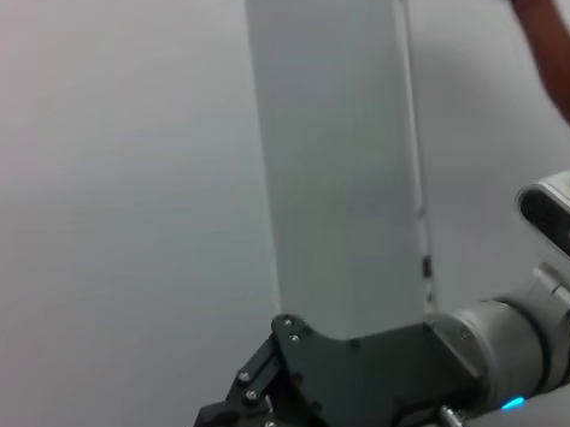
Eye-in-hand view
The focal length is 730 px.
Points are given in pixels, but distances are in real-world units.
What's the length of the vector from the point at (507, 16) to the point at (58, 304)? Use a full sentence. As the crow flies, the point at (507, 16) to the point at (58, 304) is 3 feet.
what depth is the point at (557, 118) at
Use a full sentence. From the viewpoint of this photo, the point at (557, 118) is 4 feet away.
What's the distance from my viewpoint to the point at (507, 16)? Use a full sentence. The camera depth at the point at (507, 16) is 4 feet.
